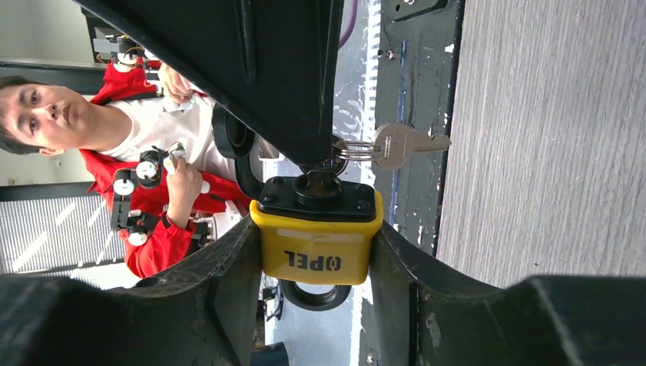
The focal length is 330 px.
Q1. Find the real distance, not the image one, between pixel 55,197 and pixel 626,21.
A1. Close to 3.294 m.

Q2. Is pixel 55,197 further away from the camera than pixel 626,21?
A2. yes

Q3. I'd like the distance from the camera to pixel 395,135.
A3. About 0.125 m from the camera.

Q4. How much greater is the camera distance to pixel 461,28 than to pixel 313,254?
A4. Roughly 0.133 m farther from the camera.

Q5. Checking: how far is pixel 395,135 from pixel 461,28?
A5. Roughly 0.185 m in a straight line.

